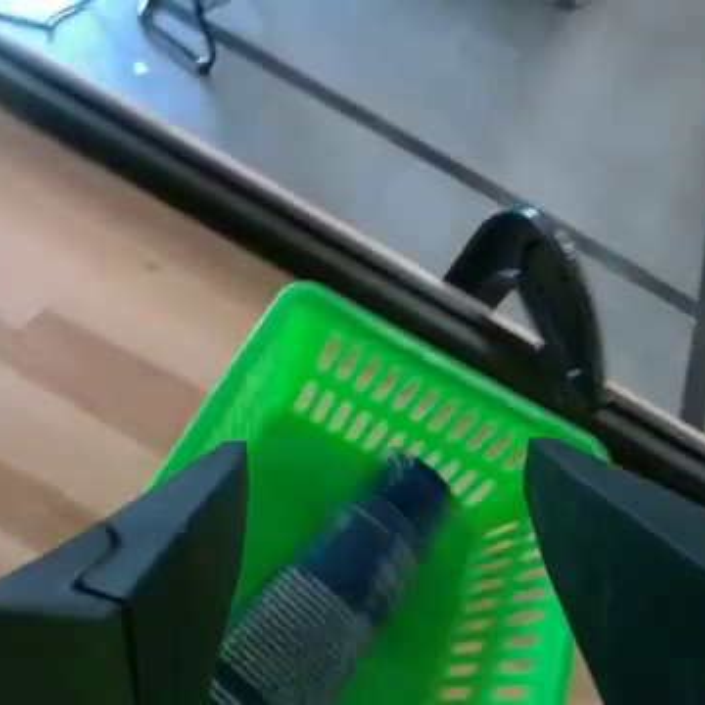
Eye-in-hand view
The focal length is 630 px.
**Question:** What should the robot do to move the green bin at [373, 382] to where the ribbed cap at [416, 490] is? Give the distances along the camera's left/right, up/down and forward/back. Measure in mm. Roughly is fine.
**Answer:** 13 millimetres right, 33 millimetres down and 4 millimetres back

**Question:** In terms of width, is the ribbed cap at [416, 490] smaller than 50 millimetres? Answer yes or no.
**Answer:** yes

